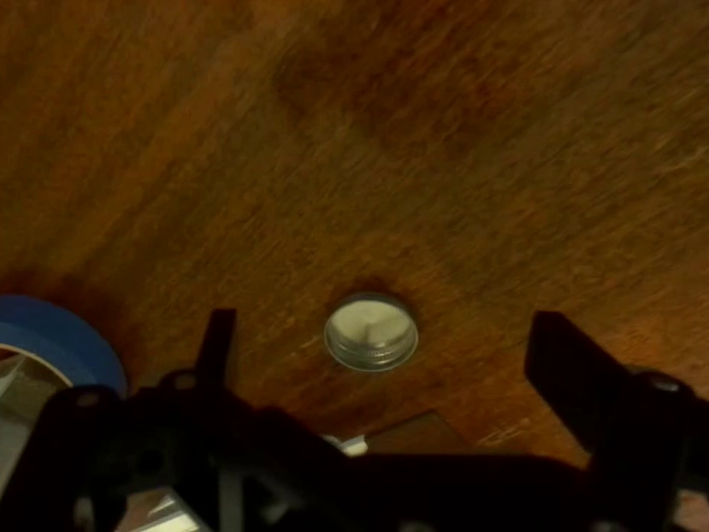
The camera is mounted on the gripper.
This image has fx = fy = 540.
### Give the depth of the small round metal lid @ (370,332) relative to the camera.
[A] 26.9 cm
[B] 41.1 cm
A

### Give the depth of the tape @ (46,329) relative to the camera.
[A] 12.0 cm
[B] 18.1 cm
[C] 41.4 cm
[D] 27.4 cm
D

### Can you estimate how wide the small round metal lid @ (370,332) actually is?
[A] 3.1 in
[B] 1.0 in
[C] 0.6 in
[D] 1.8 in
D

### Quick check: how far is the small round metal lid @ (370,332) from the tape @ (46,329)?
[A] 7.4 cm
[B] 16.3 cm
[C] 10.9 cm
B

